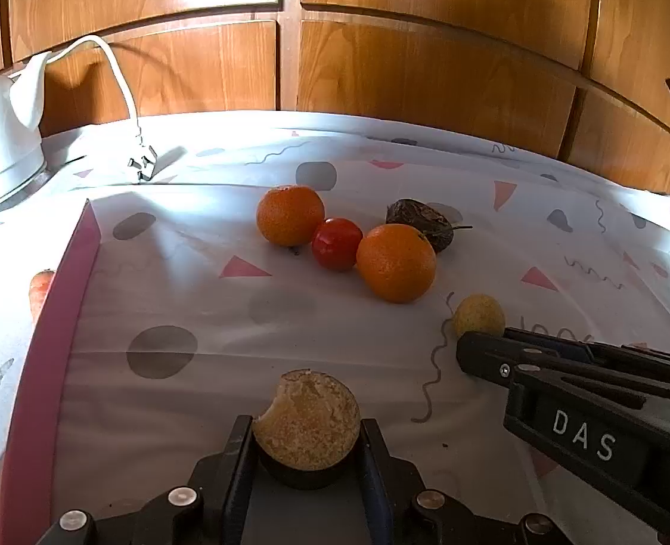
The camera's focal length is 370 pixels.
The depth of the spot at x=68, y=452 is 9.1cm.
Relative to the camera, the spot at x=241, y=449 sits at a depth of 8.9cm.
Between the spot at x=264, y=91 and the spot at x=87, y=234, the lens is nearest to the spot at x=87, y=234.
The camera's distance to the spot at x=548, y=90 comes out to 38.2cm.
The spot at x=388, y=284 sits 17.2cm from the camera.
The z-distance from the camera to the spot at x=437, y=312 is 18.1cm.
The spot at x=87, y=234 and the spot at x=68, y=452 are 12.7cm apart.
